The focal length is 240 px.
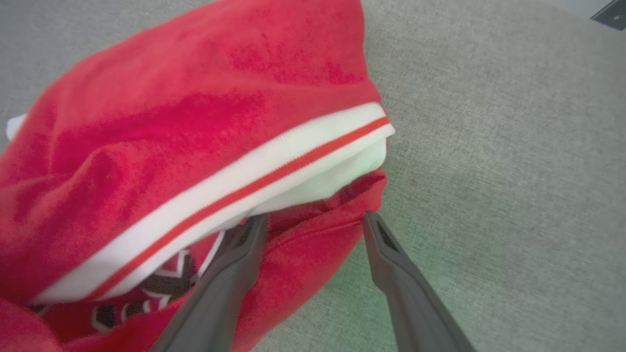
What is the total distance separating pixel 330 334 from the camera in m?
0.139

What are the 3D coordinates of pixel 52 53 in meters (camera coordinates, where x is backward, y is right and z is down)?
(-0.179, -0.205, -0.096)

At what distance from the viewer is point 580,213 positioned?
5.76 inches

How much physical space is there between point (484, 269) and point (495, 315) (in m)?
0.027

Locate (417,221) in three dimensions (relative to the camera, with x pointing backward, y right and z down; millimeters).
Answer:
(-146, 64, 28)

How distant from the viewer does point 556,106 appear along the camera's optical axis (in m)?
0.157

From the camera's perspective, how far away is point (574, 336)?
0.136m

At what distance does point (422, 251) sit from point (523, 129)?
107 mm

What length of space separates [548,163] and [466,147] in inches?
2.20

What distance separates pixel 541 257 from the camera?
14.2 cm

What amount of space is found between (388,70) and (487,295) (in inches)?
6.11

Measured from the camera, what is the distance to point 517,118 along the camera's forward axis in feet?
0.515

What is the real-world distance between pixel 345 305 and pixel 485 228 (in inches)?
3.82

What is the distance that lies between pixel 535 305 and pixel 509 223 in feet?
0.168

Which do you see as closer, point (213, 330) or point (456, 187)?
point (213, 330)

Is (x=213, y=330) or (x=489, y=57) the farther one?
(x=489, y=57)

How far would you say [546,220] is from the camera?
0.478 feet

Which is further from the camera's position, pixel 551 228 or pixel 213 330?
pixel 551 228

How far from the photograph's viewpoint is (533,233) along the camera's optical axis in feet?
0.474

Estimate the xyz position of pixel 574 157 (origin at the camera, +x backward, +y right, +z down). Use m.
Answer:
(-0.153, 0.176, -0.011)

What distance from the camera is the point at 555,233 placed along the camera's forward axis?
5.69 inches
